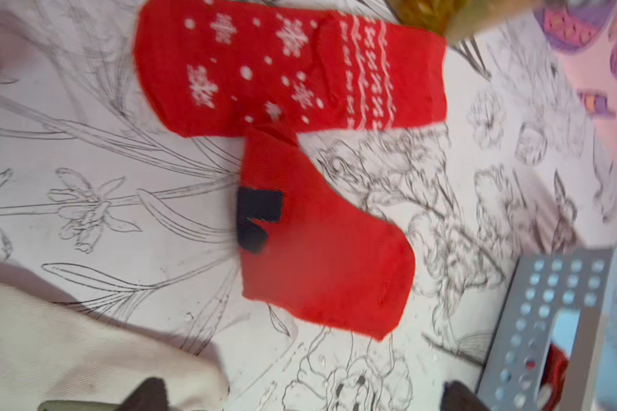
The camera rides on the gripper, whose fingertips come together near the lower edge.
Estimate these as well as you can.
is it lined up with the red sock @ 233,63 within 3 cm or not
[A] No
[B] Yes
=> [A] No
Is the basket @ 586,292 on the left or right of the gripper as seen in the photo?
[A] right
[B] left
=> [A] right
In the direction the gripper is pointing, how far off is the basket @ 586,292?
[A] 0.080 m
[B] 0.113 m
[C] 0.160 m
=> [C] 0.160 m
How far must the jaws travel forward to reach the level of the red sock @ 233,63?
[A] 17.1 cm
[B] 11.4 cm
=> [A] 17.1 cm
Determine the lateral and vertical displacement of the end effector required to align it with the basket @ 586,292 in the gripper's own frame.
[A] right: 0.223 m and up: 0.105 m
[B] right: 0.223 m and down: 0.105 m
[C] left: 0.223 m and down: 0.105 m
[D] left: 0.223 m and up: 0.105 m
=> [B] right: 0.223 m and down: 0.105 m
